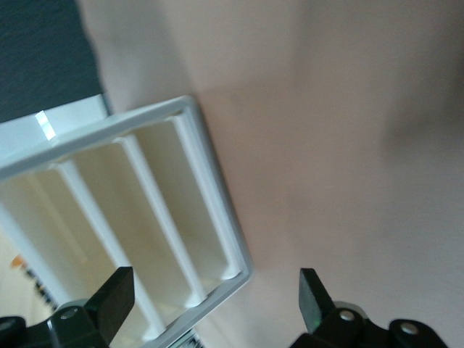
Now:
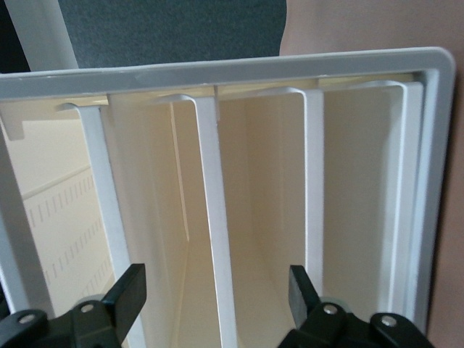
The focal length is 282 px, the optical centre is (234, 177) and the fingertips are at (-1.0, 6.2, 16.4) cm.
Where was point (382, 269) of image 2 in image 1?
[215, 227]
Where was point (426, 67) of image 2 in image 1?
[182, 106]
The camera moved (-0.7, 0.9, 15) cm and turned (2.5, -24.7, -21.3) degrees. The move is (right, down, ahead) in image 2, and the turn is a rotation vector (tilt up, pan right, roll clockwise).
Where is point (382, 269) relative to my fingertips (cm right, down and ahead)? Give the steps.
In image 1: (215, 227)
Lens distortion: small
With the camera's turn undone = (215, 227) rotated by (-2.5, 24.7, 21.3) degrees = (318, 255)
Parallax in x = 318 - 382 = -64 px
Pixels from centre = 318 - 234 = 84 px
Depth = (focal length * move right - pixels from centre * move ahead) / parallax = (282 * (-0.7) - 84 * 15) / (-64) = (-197.4 - 1260) / (-64) = -1457.4 / (-64) = 22.8 cm
Right of the camera = (x - centre x) * depth / focal length = (382 - 234) * 22.8 / 282 = 12.0 cm
Down from the camera = (y - centre y) * depth / focal length = (269 - 177) * 22.8 / 282 = 7.4 cm
From the fingertips = (right, down, depth) - fingertips = (12.0, 7.4, 22.8) - (-1.0, 6.2, 16.4) = (13.0, 1.2, 6.4) cm
Between the fingers? no
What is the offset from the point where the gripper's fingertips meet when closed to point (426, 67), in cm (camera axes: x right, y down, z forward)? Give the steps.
In image 1: (182, 106)
Lens distortion: small
With the camera's turn undone = (182, 106) rotated by (-2.5, 24.7, 21.3) degrees = (331, 125)
Parallax in x = 331 - 426 = -95 px
Pixels from centre = 331 - 234 = 97 px
Depth = (focal length * move right - pixels from centre * move ahead) / parallax = (282 * (-0.7) - 97 * 15) / (-95) = (-197.4 - 1455) / (-95) = -1652.4 / (-95) = 17.4 cm
Right of the camera ~ 12.0 cm
Down from the camera ~ -6.9 cm
From the fingertips = (right, down, depth) - fingertips = (12.0, -6.9, 17.4) - (-1.0, 6.2, 16.4) = (13.0, -13.1, 1.0) cm
Between the fingers? no
